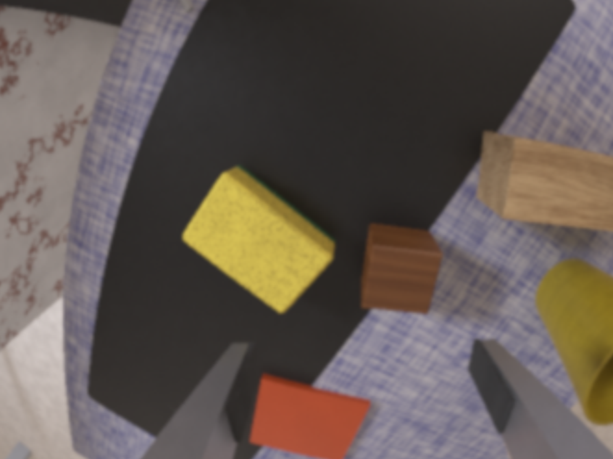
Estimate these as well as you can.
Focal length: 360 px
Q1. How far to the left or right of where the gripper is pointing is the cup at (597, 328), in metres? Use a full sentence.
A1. The side offset from the fingertips to the cup at (597, 328) works out to 0.143 meters right.

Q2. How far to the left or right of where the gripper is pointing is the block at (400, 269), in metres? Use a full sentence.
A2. The side offset from the fingertips to the block at (400, 269) works out to 0.029 meters right.

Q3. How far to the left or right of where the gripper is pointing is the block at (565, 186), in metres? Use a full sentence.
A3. The side offset from the fingertips to the block at (565, 186) works out to 0.122 meters right.

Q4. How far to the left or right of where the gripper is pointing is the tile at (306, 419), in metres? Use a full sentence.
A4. The side offset from the fingertips to the tile at (306, 419) works out to 0.039 meters left.

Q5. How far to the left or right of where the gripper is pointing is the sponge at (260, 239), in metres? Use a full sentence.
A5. The side offset from the fingertips to the sponge at (260, 239) works out to 0.057 meters left.

